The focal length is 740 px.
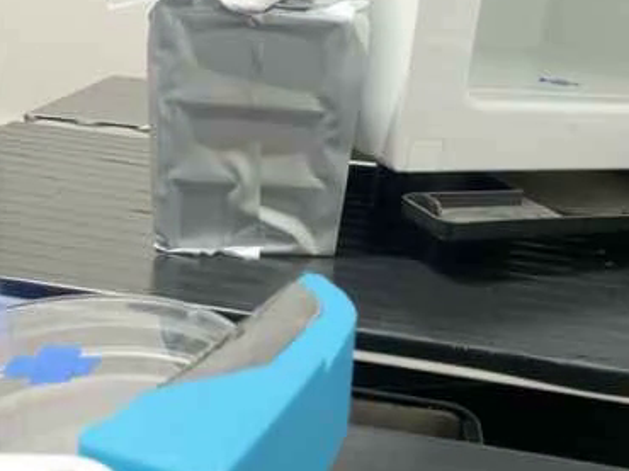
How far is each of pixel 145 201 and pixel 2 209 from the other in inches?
2.91

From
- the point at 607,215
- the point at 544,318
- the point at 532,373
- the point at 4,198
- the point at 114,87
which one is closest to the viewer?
the point at 532,373

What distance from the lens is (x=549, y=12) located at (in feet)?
2.192

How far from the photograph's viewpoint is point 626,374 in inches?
10.85

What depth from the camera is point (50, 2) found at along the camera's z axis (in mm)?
1224

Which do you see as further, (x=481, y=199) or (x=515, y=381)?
(x=481, y=199)

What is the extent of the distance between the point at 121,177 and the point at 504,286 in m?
0.243

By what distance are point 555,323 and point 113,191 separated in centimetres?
25.5

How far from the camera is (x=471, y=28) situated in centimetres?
34.3

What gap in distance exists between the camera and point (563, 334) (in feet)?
0.986

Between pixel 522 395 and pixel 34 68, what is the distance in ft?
3.858

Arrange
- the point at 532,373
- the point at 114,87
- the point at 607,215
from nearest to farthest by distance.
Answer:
1. the point at 532,373
2. the point at 607,215
3. the point at 114,87

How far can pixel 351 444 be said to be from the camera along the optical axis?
217mm

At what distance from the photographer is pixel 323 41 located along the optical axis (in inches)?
12.63

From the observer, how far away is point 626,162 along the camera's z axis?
41.1cm

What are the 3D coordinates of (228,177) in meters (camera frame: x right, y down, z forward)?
(-0.040, -0.027, 0.338)

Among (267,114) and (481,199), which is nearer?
(267,114)

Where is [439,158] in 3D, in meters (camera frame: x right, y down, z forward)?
(0.061, -0.037, 0.361)

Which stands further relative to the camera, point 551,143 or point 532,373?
point 551,143

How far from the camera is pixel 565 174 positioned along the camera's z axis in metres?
0.433

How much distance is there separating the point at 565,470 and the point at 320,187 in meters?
0.171

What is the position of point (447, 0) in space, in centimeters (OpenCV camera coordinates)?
(6.0, -10.6, 33.3)

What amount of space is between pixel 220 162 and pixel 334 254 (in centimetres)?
7.2
